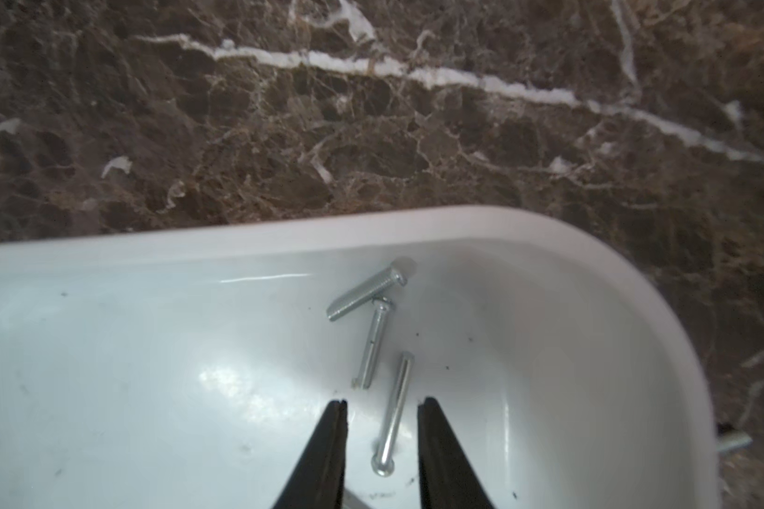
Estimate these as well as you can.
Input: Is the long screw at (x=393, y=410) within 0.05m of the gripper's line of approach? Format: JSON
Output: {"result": true}
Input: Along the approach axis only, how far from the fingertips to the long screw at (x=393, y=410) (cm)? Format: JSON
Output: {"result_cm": 2}
